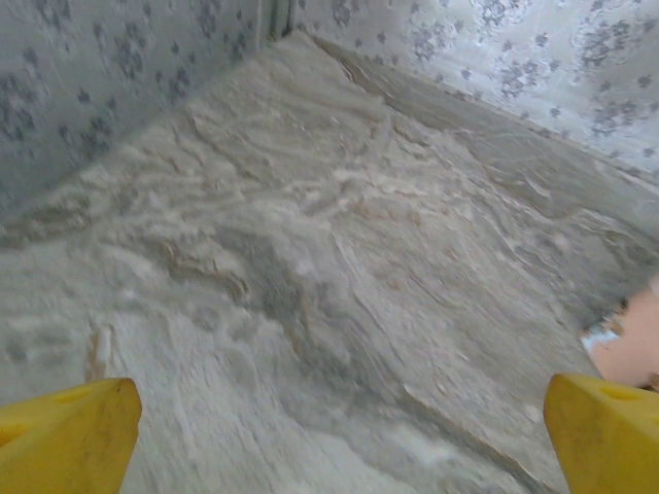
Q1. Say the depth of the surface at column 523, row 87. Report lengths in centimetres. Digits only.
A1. 46.8

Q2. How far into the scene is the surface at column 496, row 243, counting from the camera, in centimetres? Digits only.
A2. 34.2

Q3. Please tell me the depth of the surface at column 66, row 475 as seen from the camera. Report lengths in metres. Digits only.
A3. 0.071

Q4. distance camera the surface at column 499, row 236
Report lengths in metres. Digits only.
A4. 0.348

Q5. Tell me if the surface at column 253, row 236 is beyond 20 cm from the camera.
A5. yes

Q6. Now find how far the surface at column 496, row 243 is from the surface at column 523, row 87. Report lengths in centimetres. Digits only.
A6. 23.8

